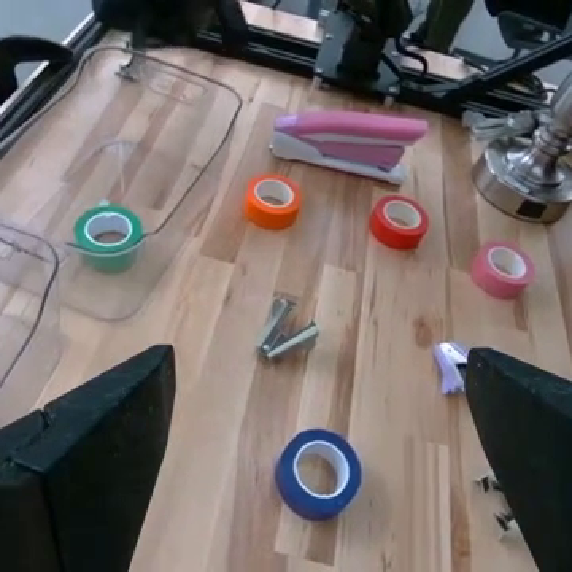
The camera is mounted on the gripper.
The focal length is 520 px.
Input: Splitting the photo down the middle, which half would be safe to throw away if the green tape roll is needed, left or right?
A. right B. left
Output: A
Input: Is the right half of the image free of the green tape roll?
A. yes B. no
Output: A
